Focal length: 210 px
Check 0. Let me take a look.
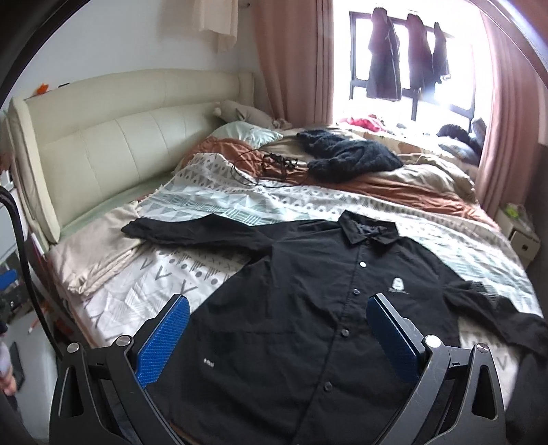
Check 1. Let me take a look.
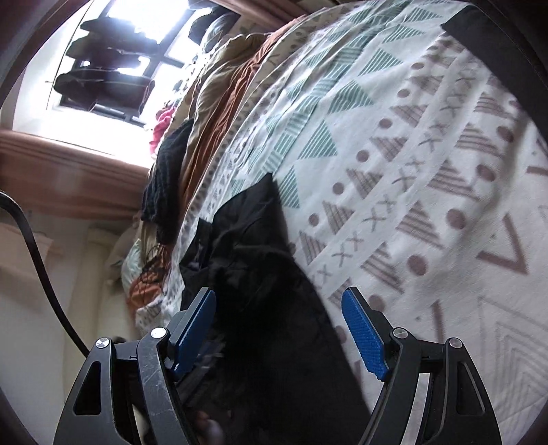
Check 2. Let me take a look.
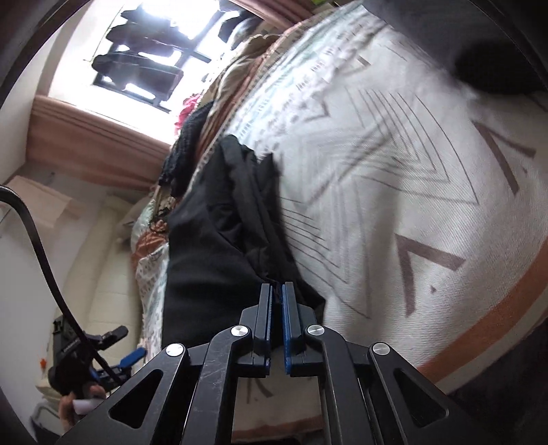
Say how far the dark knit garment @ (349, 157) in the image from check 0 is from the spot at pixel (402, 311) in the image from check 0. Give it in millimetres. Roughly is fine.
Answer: About 739 millimetres.
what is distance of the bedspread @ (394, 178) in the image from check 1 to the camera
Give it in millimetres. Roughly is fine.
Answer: Roughly 160 millimetres from the viewpoint.
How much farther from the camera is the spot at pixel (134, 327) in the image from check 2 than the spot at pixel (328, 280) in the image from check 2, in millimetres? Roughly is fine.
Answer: It's 874 millimetres deeper.
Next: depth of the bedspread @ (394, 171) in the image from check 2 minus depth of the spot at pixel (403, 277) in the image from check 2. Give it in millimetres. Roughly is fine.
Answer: By about 22 millimetres.
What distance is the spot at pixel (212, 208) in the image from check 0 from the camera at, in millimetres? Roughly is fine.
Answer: Depth: 713 millimetres.
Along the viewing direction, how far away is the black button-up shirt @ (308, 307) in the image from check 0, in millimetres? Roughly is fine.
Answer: Somewhere near 369 millimetres.
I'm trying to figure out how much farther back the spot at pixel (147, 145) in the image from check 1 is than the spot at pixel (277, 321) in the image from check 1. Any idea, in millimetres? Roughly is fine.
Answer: It's 1302 millimetres deeper.
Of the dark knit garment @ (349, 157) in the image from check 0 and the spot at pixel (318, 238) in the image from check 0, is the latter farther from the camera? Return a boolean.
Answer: false
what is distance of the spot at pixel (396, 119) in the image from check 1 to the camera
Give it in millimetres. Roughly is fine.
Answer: The spot at pixel (396, 119) in the image from check 1 sits about 162 millimetres away.
